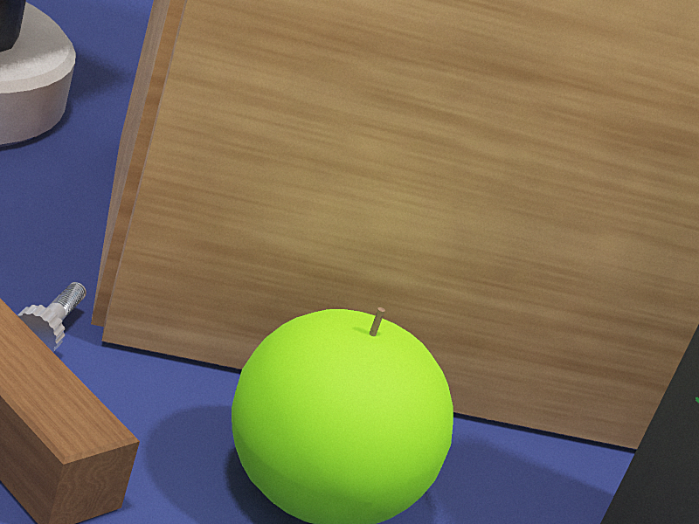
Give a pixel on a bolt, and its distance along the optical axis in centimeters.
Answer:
(52, 315), 51.5 centimeters

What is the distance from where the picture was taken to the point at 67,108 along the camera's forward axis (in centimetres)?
71.1

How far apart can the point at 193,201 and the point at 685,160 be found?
0.600ft

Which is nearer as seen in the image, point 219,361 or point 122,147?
point 219,361

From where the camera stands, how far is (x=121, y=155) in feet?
2.078

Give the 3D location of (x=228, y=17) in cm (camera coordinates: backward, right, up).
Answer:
(-47.6, -4.1, 8.4)

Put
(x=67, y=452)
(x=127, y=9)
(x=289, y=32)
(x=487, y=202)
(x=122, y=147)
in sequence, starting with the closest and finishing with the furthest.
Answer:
(x=67, y=452) → (x=289, y=32) → (x=487, y=202) → (x=122, y=147) → (x=127, y=9)

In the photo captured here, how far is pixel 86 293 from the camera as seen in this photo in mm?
550

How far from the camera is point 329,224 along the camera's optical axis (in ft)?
1.704

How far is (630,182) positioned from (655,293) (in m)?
0.052

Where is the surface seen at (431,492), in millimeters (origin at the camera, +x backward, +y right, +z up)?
(-521, 31, -87)

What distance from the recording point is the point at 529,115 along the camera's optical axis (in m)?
0.503

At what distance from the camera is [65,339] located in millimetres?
537

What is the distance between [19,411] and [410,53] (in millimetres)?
180

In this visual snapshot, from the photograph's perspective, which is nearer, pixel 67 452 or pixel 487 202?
pixel 67 452

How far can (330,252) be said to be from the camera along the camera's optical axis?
52.6 centimetres

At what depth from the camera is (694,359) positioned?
0.490m

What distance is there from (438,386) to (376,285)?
3.02 inches
